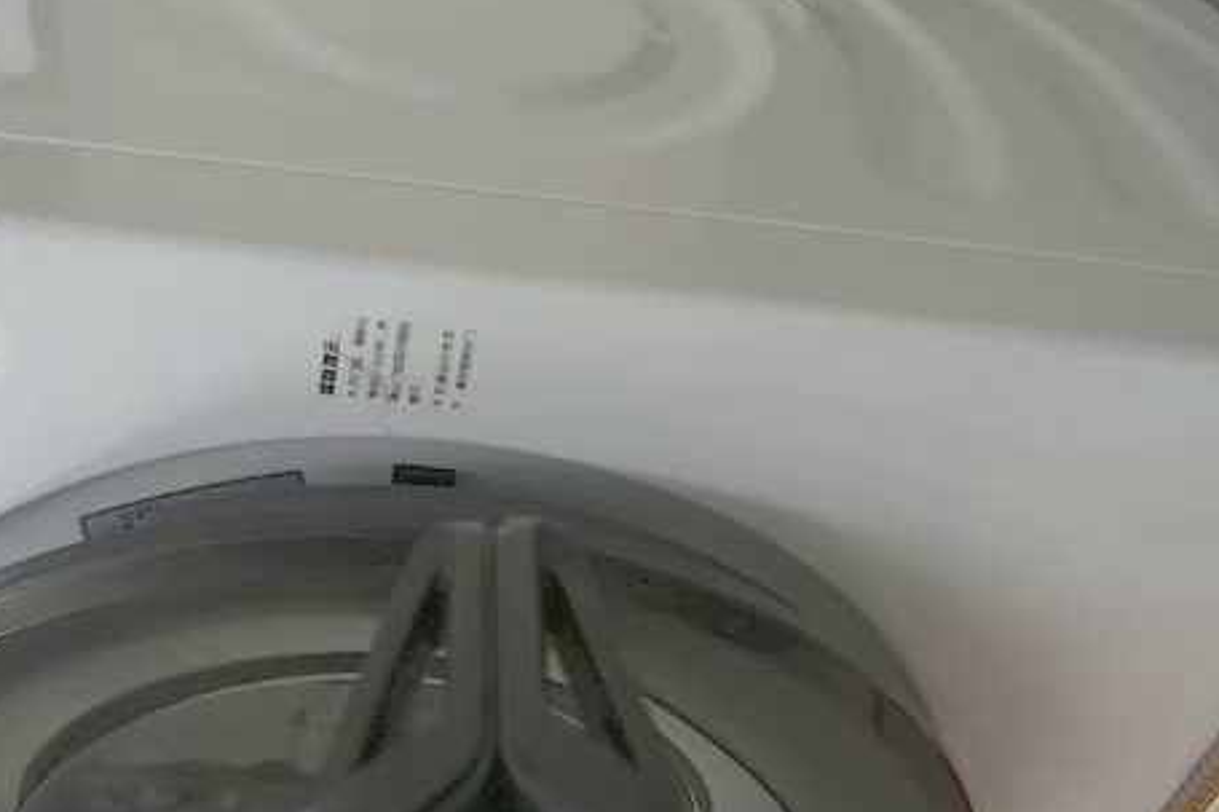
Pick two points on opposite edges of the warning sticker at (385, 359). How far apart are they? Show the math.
Physical size ≈ 5.0 cm
Edge pixels: (318, 352), (478, 370)
Size in the image = √((478 − 318)² + (370 − 352)²) = 161 px
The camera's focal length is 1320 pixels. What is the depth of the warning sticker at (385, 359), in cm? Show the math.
Depth = focal length × physical size ÷ size in the image = 1320 × 5.0 ÷ 161 = 41.0 cm
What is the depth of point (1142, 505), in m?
0.437
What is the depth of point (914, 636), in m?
0.472
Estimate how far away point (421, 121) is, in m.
0.469
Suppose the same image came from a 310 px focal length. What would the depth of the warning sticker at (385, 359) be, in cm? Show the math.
Depth = focal length × physical size ÷ size in the image = 310 × 5.0 ÷ 161 = 9.6 cm
